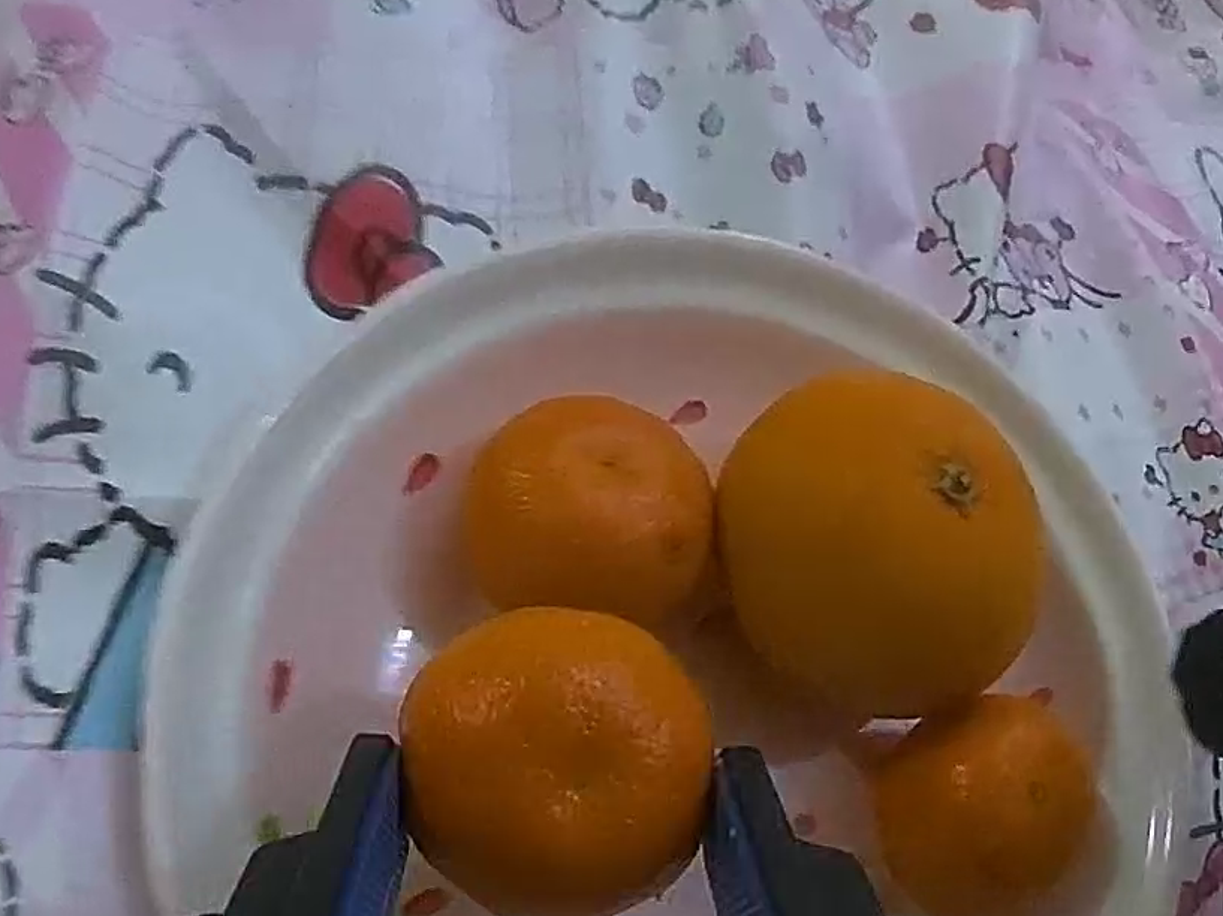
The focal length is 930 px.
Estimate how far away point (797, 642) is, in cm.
14.8
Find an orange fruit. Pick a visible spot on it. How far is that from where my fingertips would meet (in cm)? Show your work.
Where the fingertips would meet: pixel (550, 777), depth: about 13.1 cm
Orange fruit: pixel (559, 740), depth: about 10.9 cm
Ahead = object depth - fingertip depth = 10.9 - 13.1 = -2.2 cm
Right of the fingertips: about 0.1 cm
Down from the fingertips: about -1.0 cm
Total distance = sqrt(ahead^2 + right^2 + down^2) = sqrt((-2.2)^2 + 0.1^2 + (-1.0)^2) = 2.4 cm
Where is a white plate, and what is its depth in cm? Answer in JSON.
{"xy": [309, 591], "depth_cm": 15.3}
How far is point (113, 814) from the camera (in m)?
0.132
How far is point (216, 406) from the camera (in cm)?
16.4
